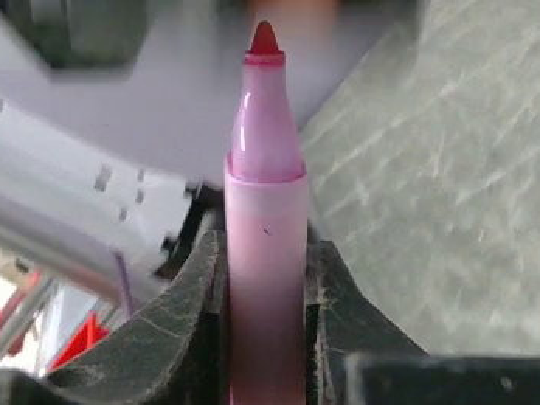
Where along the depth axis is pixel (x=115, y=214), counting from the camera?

The depth is 49.8 centimeters.

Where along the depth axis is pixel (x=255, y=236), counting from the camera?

The depth is 11.5 centimeters.

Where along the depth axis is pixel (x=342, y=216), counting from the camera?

The depth is 63.6 centimeters.

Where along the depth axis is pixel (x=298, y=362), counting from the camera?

The depth is 12.6 centimeters.

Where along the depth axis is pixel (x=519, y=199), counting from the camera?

The depth is 45.9 centimeters.

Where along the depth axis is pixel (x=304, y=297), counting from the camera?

The depth is 11.3 centimeters.

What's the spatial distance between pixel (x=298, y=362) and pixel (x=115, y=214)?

39.1 centimeters or so.

